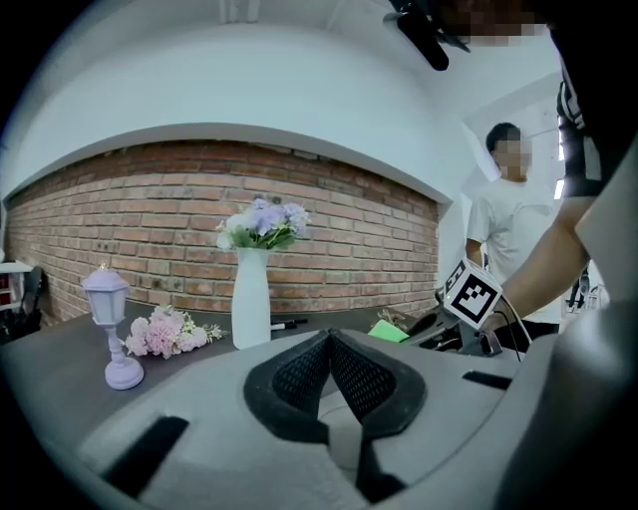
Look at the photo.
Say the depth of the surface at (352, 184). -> 26.6 in
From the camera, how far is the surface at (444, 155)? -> 31.6 in
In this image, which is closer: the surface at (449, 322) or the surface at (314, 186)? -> the surface at (449, 322)
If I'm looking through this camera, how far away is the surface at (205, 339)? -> 10.6 in
